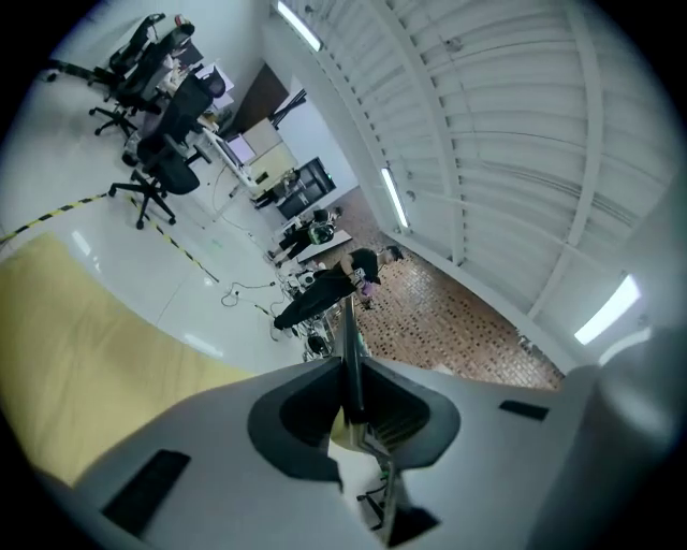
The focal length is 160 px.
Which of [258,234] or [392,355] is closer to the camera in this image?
[392,355]

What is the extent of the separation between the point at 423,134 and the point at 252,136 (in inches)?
183.17

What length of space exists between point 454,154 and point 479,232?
3.813 ft

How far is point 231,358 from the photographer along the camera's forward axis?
0.969m

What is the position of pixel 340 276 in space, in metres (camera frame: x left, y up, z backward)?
(0.057, 0.002, -1.628)

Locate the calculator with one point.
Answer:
(350, 344)

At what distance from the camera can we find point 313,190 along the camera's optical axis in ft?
23.960

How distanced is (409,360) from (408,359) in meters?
0.022

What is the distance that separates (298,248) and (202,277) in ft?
6.086

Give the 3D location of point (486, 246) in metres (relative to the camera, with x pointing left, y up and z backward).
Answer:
(-2.091, 0.453, -1.958)

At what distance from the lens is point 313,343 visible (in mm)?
2170

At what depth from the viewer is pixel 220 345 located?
3.113 feet

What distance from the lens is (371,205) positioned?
376.4cm

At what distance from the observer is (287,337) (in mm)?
1809

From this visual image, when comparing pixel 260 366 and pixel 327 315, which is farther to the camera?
pixel 327 315

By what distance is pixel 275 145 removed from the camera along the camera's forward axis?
3792mm

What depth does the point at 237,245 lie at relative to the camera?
1.996 m

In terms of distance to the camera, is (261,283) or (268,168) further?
(268,168)
